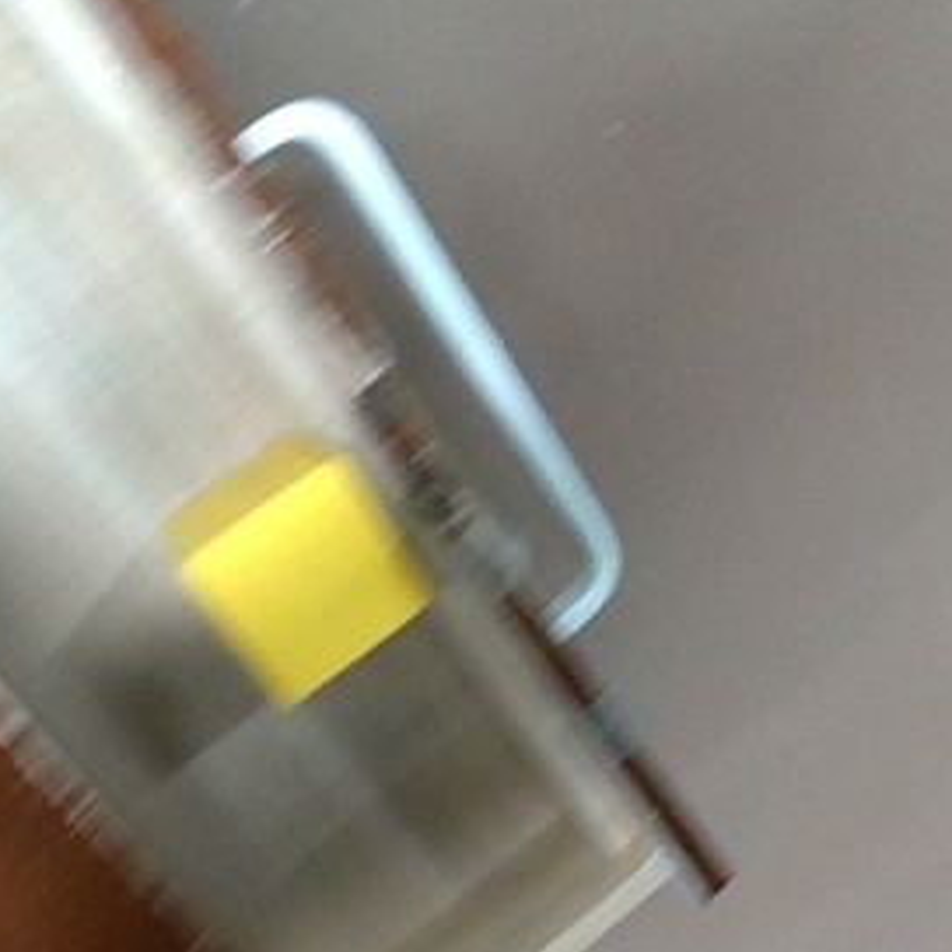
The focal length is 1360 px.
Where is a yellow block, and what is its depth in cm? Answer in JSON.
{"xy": [295, 568], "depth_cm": 35.7}
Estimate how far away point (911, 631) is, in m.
0.63
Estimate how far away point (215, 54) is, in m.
0.47
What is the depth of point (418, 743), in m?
0.43
